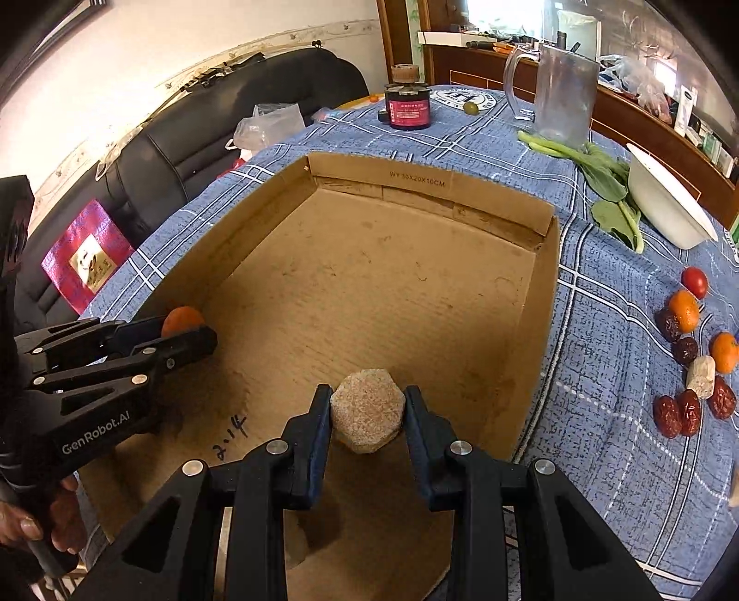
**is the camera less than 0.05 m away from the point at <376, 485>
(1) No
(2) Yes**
(1)

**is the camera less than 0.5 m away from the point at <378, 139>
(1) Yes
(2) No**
(1)

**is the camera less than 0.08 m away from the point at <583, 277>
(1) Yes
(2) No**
(2)

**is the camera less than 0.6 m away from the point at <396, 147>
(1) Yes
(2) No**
(1)

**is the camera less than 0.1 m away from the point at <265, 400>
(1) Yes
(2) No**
(2)

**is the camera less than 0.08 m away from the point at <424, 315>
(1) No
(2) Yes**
(1)

